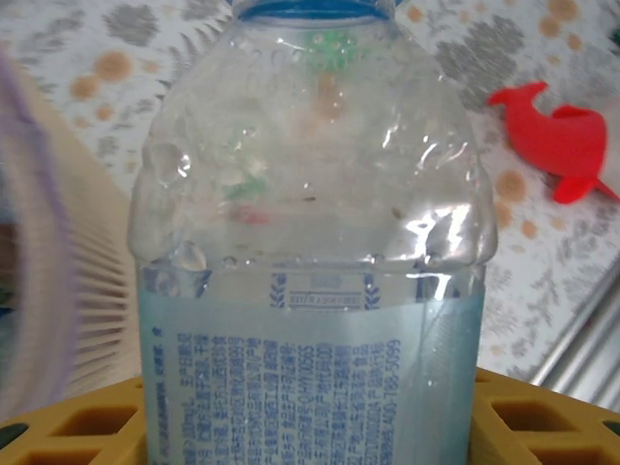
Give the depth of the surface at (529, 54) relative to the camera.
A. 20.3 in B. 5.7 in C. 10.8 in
A
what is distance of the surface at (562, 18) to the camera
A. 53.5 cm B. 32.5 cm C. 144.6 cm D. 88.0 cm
A
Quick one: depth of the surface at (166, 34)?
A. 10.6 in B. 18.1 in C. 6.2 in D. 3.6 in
B
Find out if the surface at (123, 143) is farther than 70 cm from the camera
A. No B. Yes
A
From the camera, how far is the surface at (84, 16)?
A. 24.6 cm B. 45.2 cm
B
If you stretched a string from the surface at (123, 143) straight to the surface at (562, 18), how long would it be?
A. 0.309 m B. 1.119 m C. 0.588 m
C
